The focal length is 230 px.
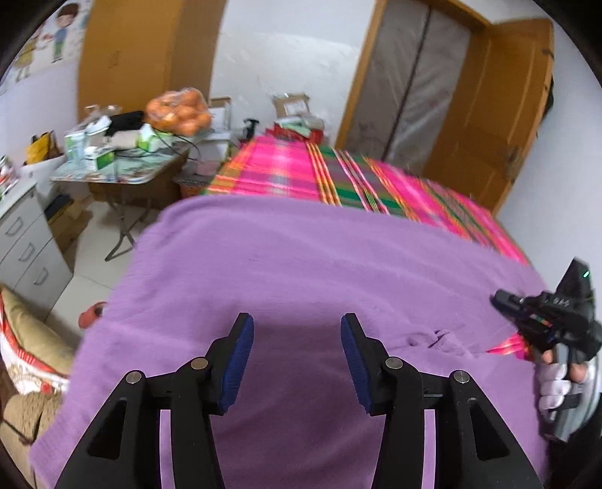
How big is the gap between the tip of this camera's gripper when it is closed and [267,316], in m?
0.031

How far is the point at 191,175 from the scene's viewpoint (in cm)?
122.5

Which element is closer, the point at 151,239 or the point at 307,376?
the point at 307,376

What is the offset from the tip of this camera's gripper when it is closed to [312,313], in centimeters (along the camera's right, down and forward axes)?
(0.9, 0.4, 3.0)

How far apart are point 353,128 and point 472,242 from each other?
1588mm

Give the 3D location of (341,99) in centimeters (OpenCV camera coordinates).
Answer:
(27.0, -103.2, 123.4)

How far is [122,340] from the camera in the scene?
112 mm

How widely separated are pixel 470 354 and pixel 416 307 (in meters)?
0.069

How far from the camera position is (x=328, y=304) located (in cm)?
16.9

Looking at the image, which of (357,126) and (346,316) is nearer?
(346,316)

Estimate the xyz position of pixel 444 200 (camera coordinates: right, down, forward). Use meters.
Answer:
(0.340, -0.136, 0.457)

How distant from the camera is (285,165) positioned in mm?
370

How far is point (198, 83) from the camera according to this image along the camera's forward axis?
102.8cm

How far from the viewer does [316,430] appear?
4.07 inches

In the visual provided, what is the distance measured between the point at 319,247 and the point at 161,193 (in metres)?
1.292

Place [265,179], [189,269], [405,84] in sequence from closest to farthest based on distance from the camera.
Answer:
1. [189,269]
2. [265,179]
3. [405,84]

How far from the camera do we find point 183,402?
0.054m

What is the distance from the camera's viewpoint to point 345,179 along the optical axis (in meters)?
0.384

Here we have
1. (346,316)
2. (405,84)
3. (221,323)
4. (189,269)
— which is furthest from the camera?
(405,84)

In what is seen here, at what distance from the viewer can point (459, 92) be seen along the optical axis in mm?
1108

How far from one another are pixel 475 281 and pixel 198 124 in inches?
40.37

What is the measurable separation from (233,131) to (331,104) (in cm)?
68.2

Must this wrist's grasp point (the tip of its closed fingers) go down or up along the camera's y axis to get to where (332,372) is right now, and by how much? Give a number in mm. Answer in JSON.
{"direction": "down", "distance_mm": 35}

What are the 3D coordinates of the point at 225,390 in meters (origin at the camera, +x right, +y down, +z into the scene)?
(-0.025, 0.044, 0.066)

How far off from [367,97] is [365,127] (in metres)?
0.247

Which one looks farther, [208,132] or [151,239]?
[208,132]

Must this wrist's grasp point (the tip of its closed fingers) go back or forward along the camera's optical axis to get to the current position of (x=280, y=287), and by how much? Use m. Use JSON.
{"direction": "forward", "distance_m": 0.041}
